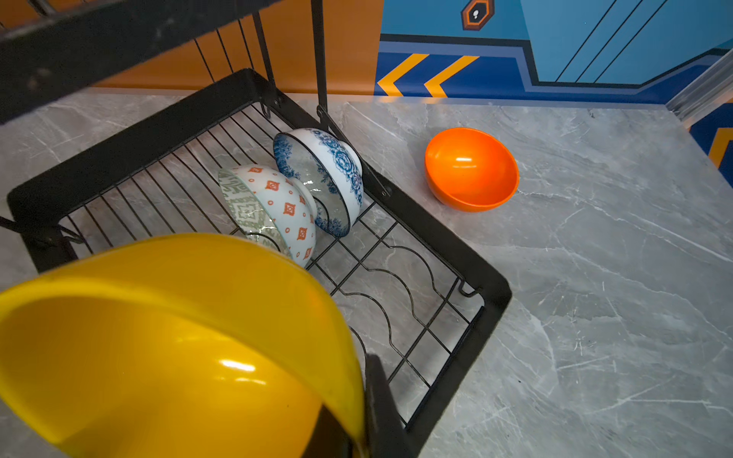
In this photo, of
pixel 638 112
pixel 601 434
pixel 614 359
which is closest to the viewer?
pixel 601 434

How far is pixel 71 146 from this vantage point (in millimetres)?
360

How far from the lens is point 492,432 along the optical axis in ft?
0.797

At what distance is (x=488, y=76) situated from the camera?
44.5 centimetres

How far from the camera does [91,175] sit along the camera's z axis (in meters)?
0.288

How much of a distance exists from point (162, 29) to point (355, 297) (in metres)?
0.254

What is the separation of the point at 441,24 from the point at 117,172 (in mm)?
467

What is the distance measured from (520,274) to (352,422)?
0.322 metres

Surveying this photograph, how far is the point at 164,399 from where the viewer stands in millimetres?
102

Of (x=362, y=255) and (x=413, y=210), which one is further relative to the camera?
(x=362, y=255)

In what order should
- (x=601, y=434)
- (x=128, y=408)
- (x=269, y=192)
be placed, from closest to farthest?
(x=128, y=408)
(x=269, y=192)
(x=601, y=434)

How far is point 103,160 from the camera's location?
288 millimetres

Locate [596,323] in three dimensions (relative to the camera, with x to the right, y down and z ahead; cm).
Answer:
(27.1, 10.8, 29.2)

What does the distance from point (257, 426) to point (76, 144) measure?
0.475 m

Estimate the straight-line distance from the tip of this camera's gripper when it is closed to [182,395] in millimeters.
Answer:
72

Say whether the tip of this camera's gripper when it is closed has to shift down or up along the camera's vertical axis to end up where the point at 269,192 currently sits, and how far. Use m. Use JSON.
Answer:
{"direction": "up", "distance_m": 0.072}

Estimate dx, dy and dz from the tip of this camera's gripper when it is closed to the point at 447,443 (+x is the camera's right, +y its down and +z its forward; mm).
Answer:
(84, 142, 143)

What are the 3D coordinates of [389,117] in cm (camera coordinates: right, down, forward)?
(5.2, -15.9, 41.8)

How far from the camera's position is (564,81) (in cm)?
45.8

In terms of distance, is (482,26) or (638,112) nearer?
(482,26)

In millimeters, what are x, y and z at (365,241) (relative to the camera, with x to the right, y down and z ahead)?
(9, 22, 309)

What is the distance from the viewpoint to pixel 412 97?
462 mm

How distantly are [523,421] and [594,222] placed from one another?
0.867 feet

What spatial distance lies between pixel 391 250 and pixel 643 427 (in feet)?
0.951

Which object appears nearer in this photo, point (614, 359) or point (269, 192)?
point (269, 192)

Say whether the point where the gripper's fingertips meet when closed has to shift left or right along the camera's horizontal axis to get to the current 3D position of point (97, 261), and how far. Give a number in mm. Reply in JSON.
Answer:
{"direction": "left", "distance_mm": 56}

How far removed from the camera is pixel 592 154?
0.405m
